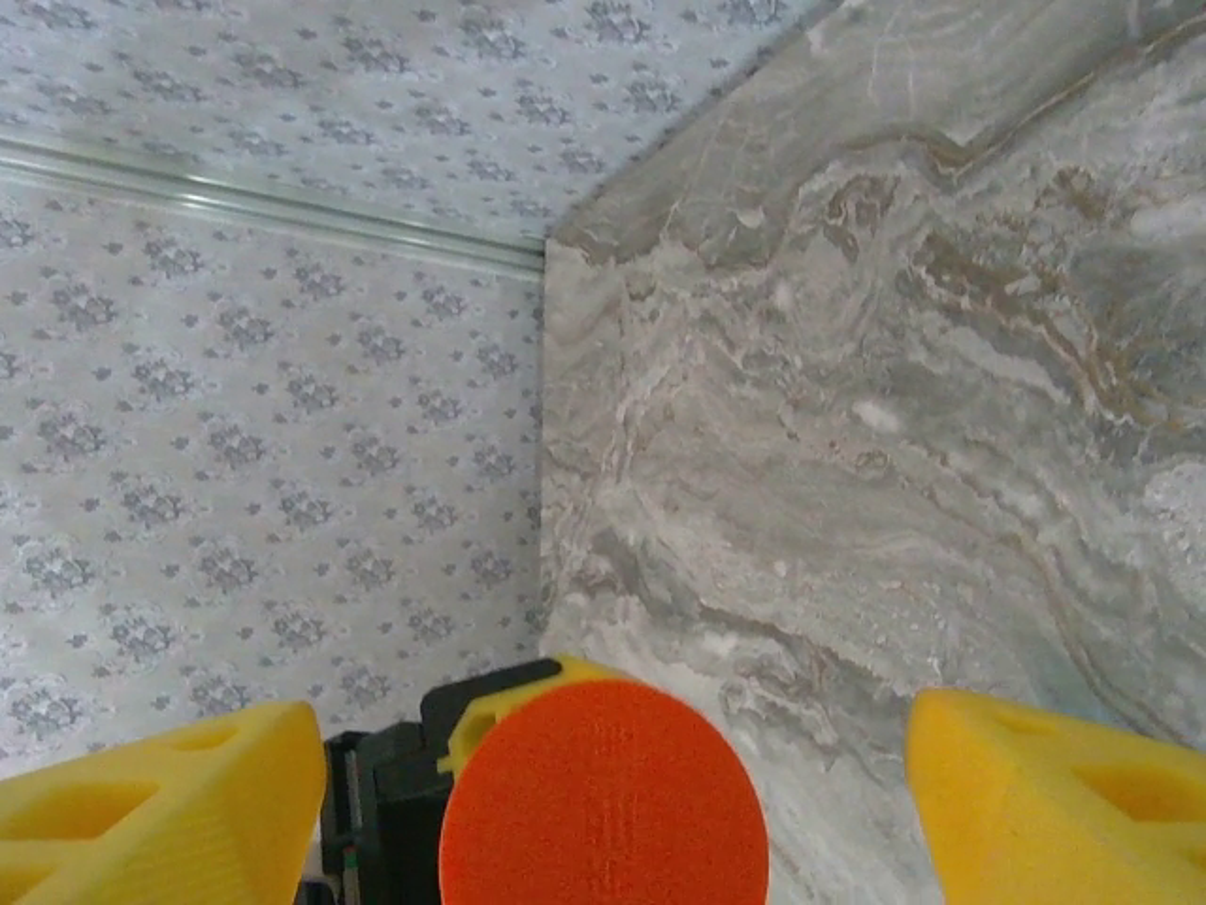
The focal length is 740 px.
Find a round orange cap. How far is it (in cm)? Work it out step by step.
Pixel: (605, 796)
Endpoints: (453, 792), (754, 792)
Size in pixels = 754 − 453 = 301 px
Actual size ≈ 4.7 cm
Depth = focal length × actual size ÷ size in pixels = 740 × 4.7 ÷ 301 = 11.6 cm
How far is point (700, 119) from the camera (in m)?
0.560
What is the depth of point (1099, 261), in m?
0.301
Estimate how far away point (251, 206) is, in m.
0.707
